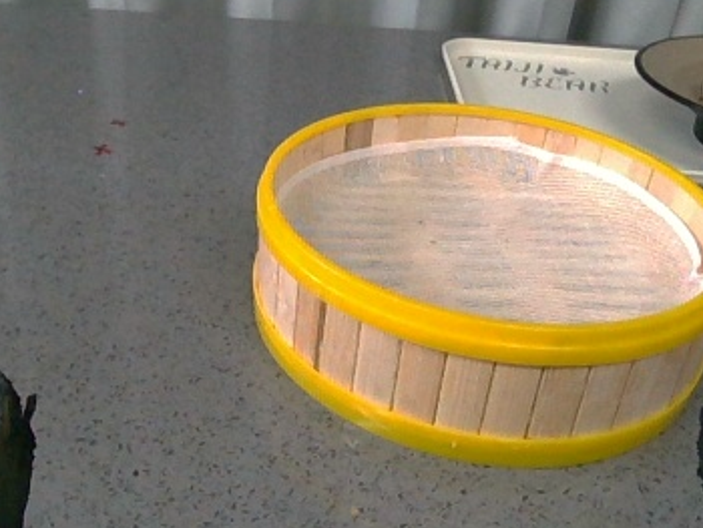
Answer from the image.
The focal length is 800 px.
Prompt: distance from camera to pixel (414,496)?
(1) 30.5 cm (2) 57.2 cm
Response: (1)

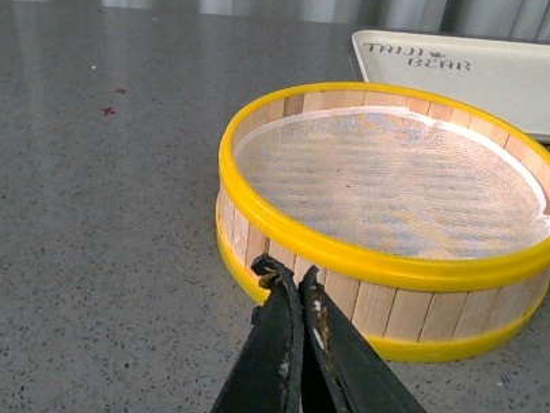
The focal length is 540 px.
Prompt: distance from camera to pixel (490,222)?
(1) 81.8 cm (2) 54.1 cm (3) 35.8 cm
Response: (3)

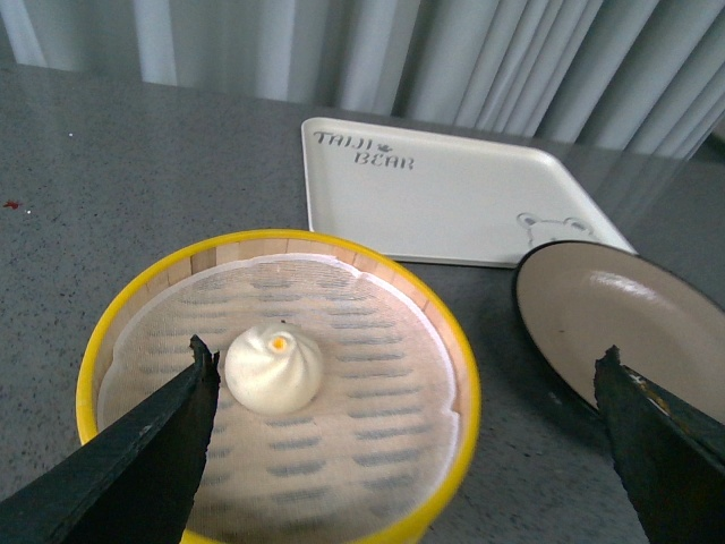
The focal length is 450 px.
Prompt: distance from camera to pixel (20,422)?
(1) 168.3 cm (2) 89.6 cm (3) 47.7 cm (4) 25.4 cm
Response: (4)

